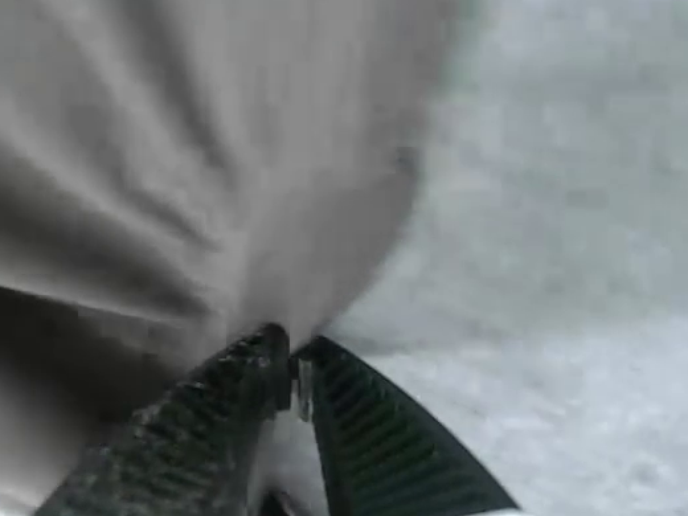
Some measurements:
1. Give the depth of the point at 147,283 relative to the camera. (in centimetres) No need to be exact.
14 cm
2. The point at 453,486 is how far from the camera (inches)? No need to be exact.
4 in
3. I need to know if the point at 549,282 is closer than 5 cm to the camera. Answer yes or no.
No
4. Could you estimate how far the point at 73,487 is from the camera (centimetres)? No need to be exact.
9 cm
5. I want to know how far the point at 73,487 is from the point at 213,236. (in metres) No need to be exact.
0.06 m
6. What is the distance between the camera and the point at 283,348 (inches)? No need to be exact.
5 in
